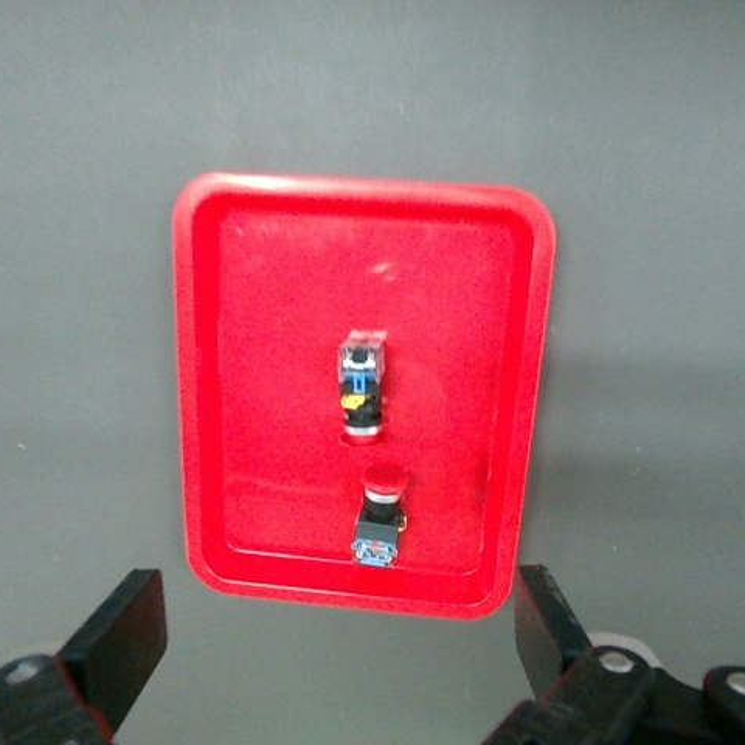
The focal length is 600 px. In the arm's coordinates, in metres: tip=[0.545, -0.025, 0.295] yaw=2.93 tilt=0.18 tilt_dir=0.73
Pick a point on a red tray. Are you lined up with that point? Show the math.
Red tray: pixel (360, 582)
Where the gripper would land: (410, 366)
Offset right in the image ≈ -0.042 m
Offset up in the image ≈ -0.180 m
Image right, in the arm's axes = (cos(yaw), sin(yaw)) = (cos(2.93), sin(2.93)) = (-0.978, 0.210)
Image up, in the arm's axes = (-sin(yaw), cos(yaw)) = (-0.210, -0.978)
Move = offset right * image right + offset up * image up = -0.042 * (-0.978, 0.210) + (-0.180) * (-0.210, -0.978) = (0.079, 0.167) m
New position = tip + move = (0.545, -0.025) + (0.079, 0.167) = (0.624, 0.142) m
Length of the move = sqrt(0.079^2 + 0.167^2) = 0.185 m
Lined up (within 0.02 m)? 0.185 >= 0.02, so no
